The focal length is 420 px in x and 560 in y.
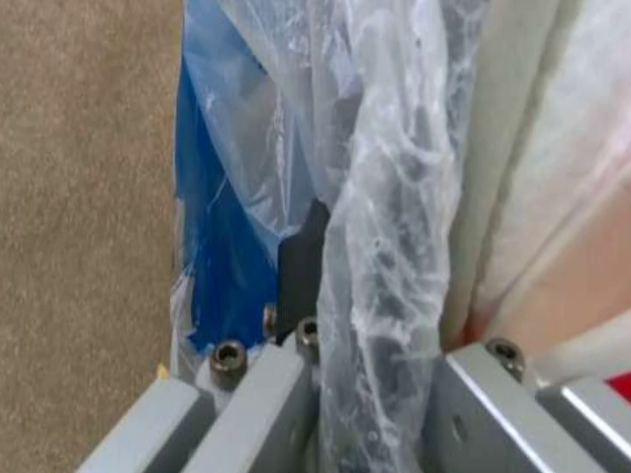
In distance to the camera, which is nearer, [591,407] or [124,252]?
[591,407]

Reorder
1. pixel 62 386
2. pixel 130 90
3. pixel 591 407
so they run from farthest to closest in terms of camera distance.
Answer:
pixel 130 90 > pixel 62 386 > pixel 591 407

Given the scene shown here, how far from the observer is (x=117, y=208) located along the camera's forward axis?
0.412m

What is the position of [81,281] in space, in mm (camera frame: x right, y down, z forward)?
(-220, 32, 384)

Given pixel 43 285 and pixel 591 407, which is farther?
pixel 43 285

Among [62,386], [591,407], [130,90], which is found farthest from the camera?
[130,90]

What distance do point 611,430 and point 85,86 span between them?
475 millimetres

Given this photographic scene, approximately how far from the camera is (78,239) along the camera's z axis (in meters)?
0.391

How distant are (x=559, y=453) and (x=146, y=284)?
39.6 centimetres

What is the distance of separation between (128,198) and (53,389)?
0.149 meters

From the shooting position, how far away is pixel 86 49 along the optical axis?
1.421 ft

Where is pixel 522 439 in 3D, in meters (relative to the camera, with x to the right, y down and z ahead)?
(0.035, 0.026, 0.073)

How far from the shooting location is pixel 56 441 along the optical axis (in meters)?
0.350

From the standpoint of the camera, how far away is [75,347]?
0.371 meters

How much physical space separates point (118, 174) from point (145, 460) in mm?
399

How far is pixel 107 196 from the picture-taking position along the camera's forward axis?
1.347 feet

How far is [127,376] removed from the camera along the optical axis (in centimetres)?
38.4

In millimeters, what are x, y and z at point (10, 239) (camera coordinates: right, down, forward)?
(-277, 2, 368)

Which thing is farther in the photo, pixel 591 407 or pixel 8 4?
pixel 8 4

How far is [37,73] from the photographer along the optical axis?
0.408 metres

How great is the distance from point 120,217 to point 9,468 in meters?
0.185

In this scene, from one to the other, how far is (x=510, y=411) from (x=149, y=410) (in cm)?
6.5

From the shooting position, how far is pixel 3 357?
0.347 meters
